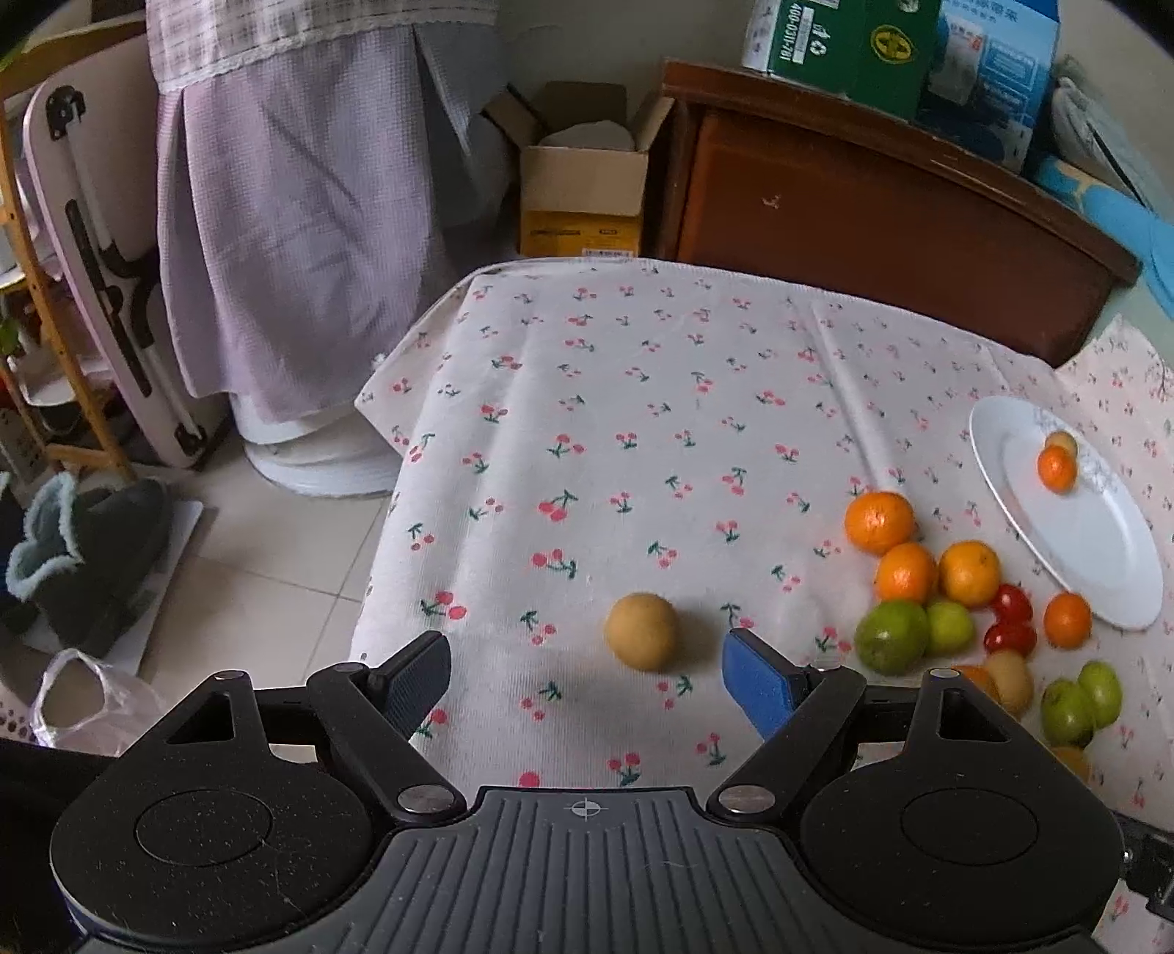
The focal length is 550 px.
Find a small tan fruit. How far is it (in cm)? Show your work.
Location: (640, 632)
Edge pixels: (642, 592), (642, 672)
Size in pixels = 672 − 592 = 80 px
Real size ≈ 2.7 cm
Depth = focal length × real size ÷ size in pixels = 550 × 2.7 ÷ 80 = 18.6 cm
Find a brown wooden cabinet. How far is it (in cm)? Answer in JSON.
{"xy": [881, 221], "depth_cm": 34.3}
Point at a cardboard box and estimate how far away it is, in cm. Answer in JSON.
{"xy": [584, 184], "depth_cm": 46.4}
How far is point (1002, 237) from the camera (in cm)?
32.1
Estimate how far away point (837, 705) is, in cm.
8.2
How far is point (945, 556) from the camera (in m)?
0.216
